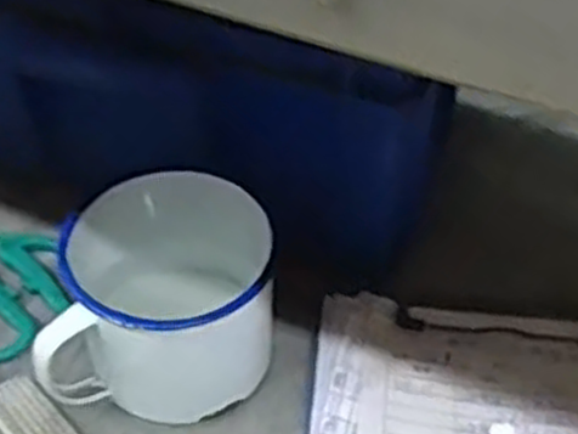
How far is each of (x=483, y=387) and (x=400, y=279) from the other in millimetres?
82

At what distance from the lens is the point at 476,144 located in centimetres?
64.7

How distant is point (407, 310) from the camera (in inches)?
21.59

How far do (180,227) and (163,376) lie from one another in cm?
8.0

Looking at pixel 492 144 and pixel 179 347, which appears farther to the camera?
pixel 492 144

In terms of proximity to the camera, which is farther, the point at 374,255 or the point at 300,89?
the point at 374,255

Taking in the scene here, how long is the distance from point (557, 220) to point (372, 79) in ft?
0.661

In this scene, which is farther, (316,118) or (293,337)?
(293,337)

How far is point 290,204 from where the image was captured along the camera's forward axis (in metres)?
0.525

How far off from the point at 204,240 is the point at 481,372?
0.169 metres

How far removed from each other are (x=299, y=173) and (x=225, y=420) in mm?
138

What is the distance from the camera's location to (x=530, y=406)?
1.666 feet

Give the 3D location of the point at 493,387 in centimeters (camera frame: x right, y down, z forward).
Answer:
(11.0, 9.2, 51.7)

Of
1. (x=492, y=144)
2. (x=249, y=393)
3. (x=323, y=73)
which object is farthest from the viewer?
(x=492, y=144)

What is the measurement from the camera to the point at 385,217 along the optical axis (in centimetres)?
54.5

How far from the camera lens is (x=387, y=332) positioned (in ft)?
1.777

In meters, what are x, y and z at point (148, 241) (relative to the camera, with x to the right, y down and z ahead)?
(-0.077, 0.013, 0.527)

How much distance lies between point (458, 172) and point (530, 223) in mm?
56

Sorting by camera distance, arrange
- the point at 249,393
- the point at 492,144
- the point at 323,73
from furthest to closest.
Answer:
the point at 492,144 → the point at 249,393 → the point at 323,73

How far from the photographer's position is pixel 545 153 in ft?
2.149

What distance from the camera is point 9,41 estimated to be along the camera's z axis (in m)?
0.557

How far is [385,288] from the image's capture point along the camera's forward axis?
22.17 inches

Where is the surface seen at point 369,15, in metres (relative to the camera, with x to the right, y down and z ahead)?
(0.012, -0.030, 0.142)
